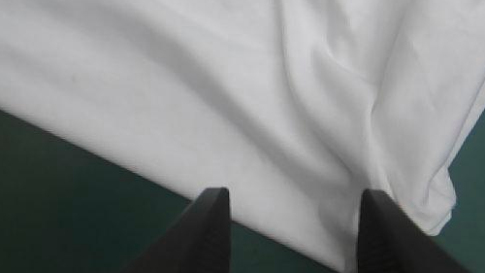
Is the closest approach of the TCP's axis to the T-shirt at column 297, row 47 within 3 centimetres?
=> yes
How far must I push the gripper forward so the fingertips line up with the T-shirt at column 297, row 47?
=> Looks like 214 millimetres.
